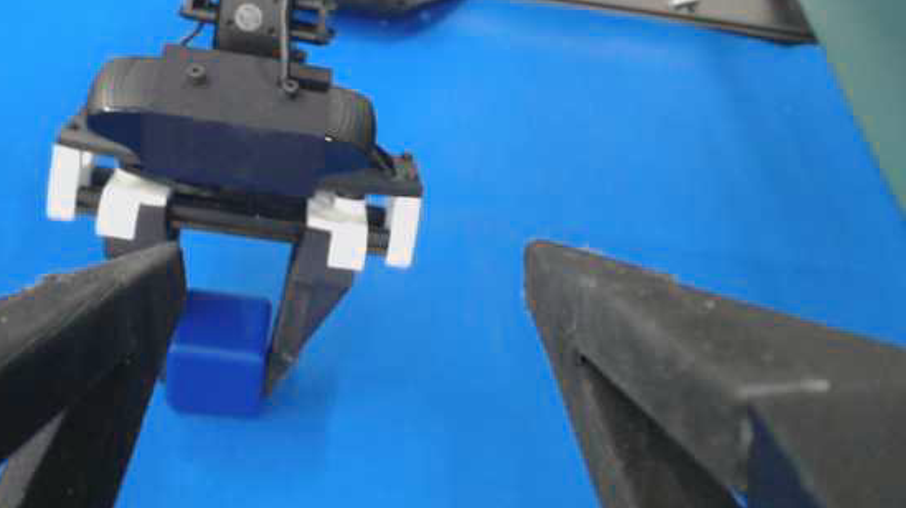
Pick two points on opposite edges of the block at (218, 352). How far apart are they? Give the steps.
True span ~ 5.2 cm
Opposite edges: (213, 414), (223, 294)
Apparent span = sqrt((223 - 213)**2 + (414 - 294)**2) = 120 px
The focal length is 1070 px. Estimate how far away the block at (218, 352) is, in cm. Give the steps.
Distance from the camera = focal length * true span / apparent span = 1070 * 5.2 / 120 = 46.4 cm
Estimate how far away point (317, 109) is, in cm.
34.5
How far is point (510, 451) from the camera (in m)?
0.481
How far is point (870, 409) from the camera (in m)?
0.083
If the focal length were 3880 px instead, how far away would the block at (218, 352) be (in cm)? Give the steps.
Distance from the camera = focal length * true span / apparent span = 3880 * 5.2 / 120 = 168.1 cm
